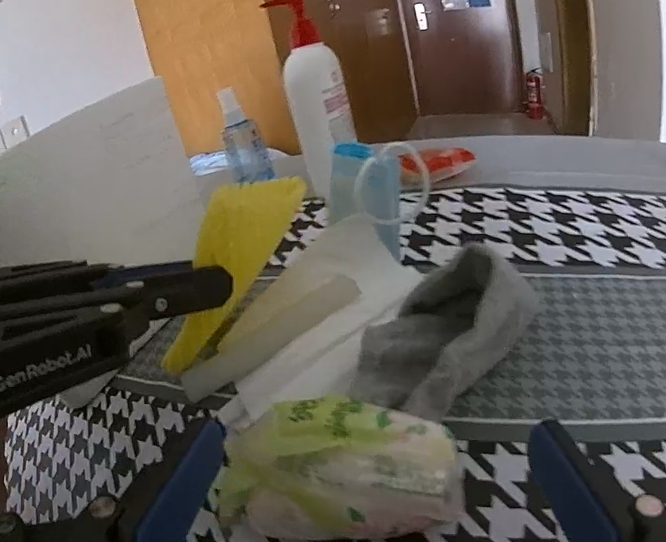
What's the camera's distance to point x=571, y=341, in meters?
It's about 0.169 m away.

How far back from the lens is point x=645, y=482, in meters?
It's roughly 0.099 m from the lens.

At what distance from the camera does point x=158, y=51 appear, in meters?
It's 1.382 m away.

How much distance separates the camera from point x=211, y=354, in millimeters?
The depth is 210 mm.

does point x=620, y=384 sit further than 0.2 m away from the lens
No.

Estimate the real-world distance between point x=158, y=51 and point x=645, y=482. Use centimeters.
Best guess: 184.1 cm.

